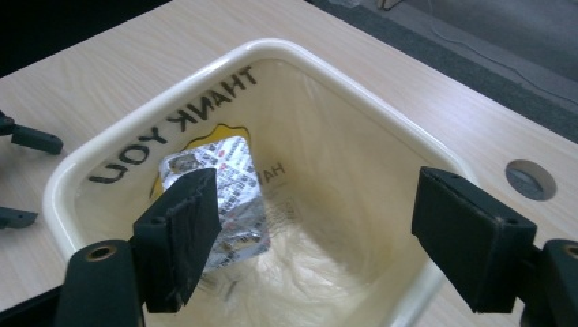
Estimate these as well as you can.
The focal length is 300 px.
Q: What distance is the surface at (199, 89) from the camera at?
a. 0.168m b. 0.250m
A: a. 0.168m
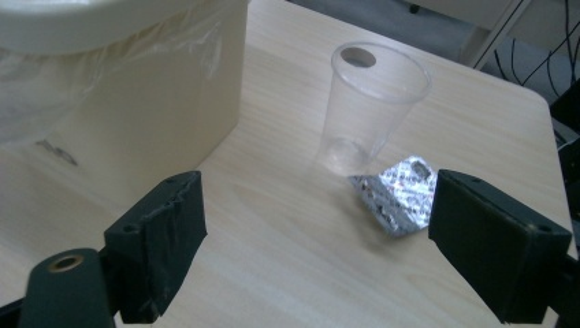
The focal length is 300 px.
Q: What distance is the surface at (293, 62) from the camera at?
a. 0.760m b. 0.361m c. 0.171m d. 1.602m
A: b. 0.361m
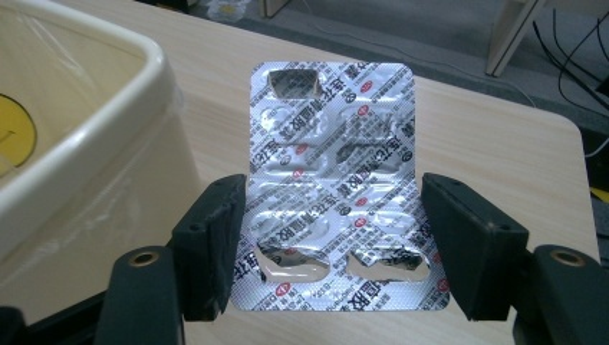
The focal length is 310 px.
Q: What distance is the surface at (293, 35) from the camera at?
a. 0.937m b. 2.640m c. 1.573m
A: c. 1.573m
